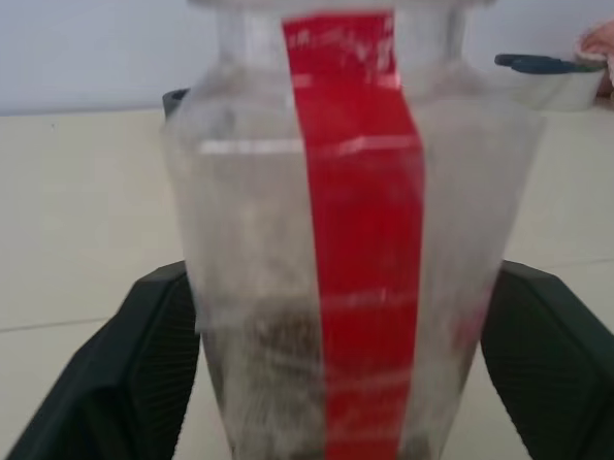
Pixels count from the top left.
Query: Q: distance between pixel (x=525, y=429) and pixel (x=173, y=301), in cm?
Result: roughly 6.7 cm
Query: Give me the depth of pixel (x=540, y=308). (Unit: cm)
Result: Roughly 7.0 cm.
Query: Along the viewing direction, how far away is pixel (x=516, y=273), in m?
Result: It's 0.077 m away.
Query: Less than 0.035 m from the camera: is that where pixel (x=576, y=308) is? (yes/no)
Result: no
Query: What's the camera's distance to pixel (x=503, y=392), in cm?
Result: Depth: 7.8 cm.
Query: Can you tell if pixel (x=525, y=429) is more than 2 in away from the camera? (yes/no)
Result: yes
